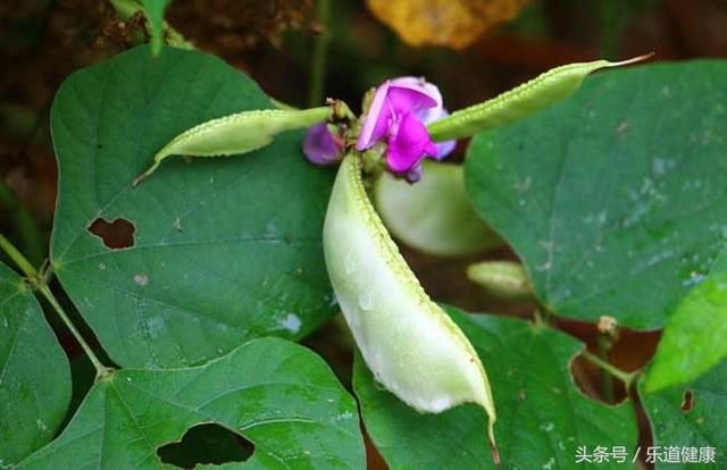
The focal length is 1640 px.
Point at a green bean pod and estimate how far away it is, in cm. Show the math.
Location: (397, 309)
Edge pixels: (331, 195), (496, 459)
Size in pixels = √((496 − 331)² + (459 − 195)²) = 311 px
Real size ≈ 7.6 cm
Depth = focal length × real size / size in pixels = 1640 × 7.6 / 311 = 40.1 cm
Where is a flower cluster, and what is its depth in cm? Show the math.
Location: (391, 128)
Edge pixels: (304, 152), (446, 112)
Size in pixels = √((446 − 304)² + (152 − 112)²) = 148 px
Real size ≈ 3.9 cm
Depth = focal length × real size / size in pixels = 1640 × 3.9 / 148 = 43.2 cm
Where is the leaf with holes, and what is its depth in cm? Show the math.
Location: (181, 216)
Edge pixels: (97, 66), (249, 338)
Size in pixels = √((249 − 97)² + (338 − 66)²) = 312 px
Real size ≈ 8.3 cm
Depth = focal length × real size / size in pixels = 1640 × 8.3 / 312 = 43.6 cm
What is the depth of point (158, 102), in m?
0.436
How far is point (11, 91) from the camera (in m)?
0.546
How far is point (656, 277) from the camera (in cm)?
47.6
